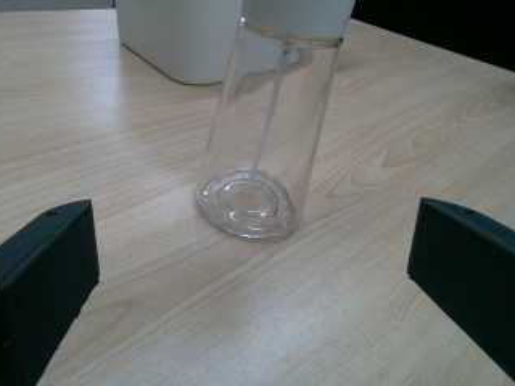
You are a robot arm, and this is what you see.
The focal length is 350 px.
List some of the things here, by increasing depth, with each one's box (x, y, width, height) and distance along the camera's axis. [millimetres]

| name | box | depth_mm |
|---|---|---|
| clear pump bottle | [196, 0, 158, 238] | 172 |
| white plastic container | [116, 0, 125, 84] | 309 |

